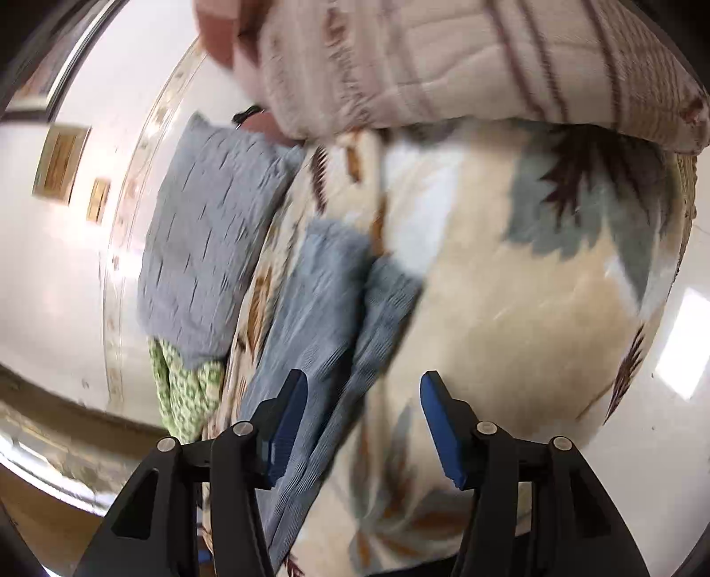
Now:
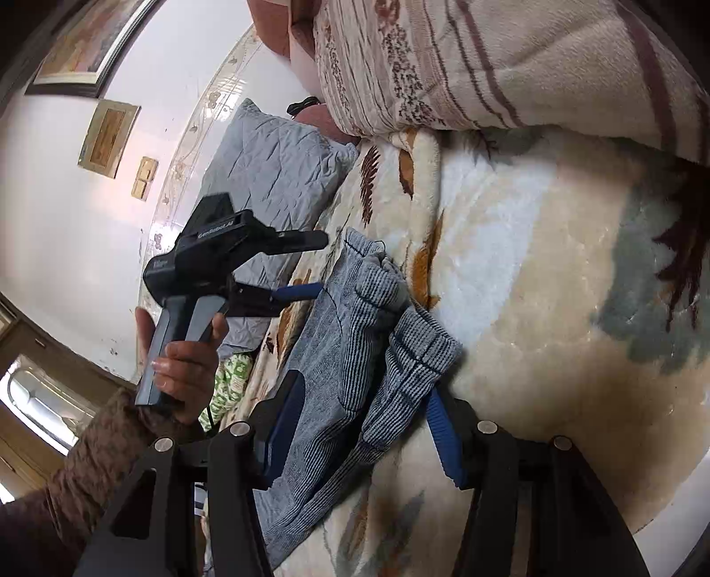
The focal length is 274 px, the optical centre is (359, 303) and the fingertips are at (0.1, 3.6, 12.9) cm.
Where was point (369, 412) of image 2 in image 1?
[357, 345]
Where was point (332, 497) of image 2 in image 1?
[335, 434]
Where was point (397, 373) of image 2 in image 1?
[376, 307]
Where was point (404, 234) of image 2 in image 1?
[358, 212]
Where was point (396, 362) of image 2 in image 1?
[374, 299]
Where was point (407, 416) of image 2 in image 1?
[390, 339]
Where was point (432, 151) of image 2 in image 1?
[375, 145]
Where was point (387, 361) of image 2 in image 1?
[364, 296]
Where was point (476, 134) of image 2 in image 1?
[408, 130]
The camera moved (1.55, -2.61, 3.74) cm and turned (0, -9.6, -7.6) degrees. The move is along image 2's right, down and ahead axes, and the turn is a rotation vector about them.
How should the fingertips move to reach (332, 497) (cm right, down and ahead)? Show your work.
In image 1: (335, 434)
Lens distortion: too large to triangulate
Estimated depth ≈ 13.3 cm
Right of the camera ≈ -1.6 cm
Down from the camera ≈ 11.6 cm
From the fingertips = (right, down, depth) − fingertips = (-1.6, 11.6, 13.3) − (0.1, 3.6, 12.9) = (-1.7, 8.0, 0.4) cm
Is that point where the fingertips would close? no
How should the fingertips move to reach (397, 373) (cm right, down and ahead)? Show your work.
In image 1: (376, 307)
Lens distortion: small
Corrected for the turn = (376, 307) rotated by (0, 9.6, 7.6) degrees = (422, 312)
Disparity in y = 312 − 373 = -61 px
Pixels from centre = 312 − 303 = 9 px
Depth = (focal length × move down − pixels from centre × move ahead) ÷ disparity = (274 × (-2.61) − 9 × 3.74) ÷ (-61) = (-715.14 − 33.66) ÷ (-61) = -748.8 ÷ (-61) = 12.3 cm
Right of the camera ≈ 1.7 cm
Down from the camera ≈ 3.3 cm
From the fingertips = (right, down, depth) − fingertips = (1.7, 3.3, 12.3) − (0.1, 3.6, 12.9) = (1.6, -0.3, -0.6) cm
Is that point where the fingertips would close? yes
